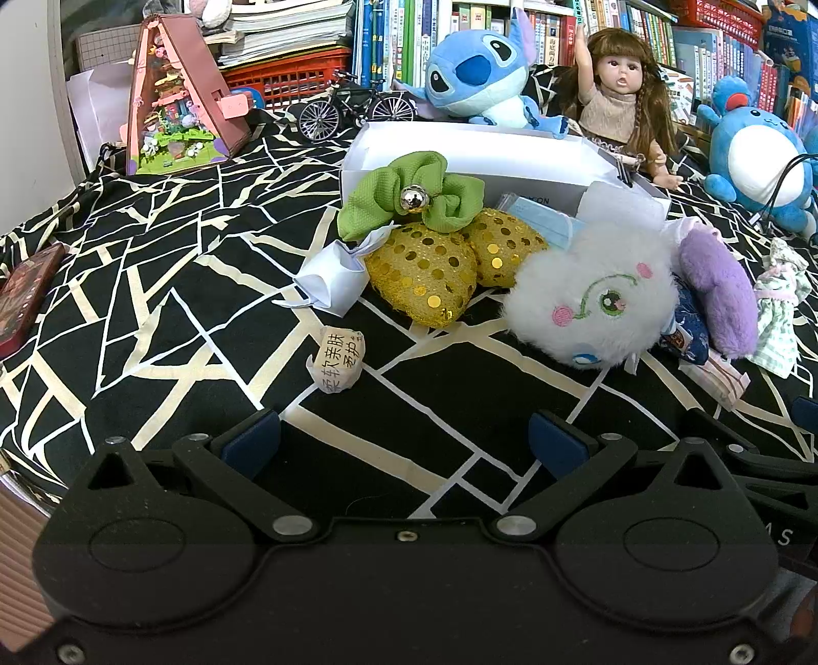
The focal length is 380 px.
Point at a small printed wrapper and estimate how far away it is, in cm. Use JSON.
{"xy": [340, 366], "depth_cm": 15.9}
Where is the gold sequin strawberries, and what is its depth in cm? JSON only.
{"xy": [425, 281], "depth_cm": 18.3}
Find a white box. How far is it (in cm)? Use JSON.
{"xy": [476, 153], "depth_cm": 42.0}
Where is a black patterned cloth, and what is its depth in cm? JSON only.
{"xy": [154, 287], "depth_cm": 22.3}
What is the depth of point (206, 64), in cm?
39.8
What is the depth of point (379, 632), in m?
0.037
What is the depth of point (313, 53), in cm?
44.9
